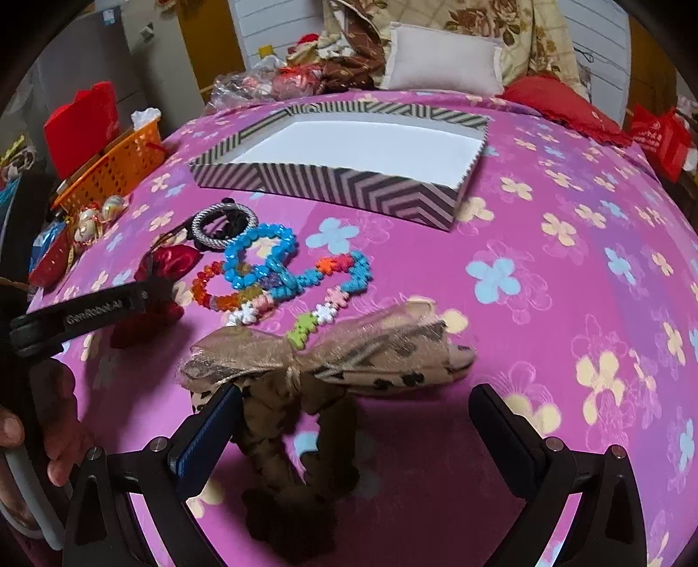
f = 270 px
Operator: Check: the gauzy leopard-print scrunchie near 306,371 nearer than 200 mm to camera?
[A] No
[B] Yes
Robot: [B] Yes
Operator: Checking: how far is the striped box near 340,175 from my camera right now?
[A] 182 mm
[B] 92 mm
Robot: [A] 182 mm
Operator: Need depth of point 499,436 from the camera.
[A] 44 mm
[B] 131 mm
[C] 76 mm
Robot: [C] 76 mm
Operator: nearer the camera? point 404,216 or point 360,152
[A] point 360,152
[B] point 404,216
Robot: [B] point 404,216
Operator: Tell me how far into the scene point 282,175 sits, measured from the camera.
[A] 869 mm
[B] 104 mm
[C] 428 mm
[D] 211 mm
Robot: [D] 211 mm
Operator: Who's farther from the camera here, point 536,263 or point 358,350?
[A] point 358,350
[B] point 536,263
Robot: [B] point 536,263
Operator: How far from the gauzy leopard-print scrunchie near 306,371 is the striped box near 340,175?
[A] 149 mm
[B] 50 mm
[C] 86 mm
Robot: [A] 149 mm
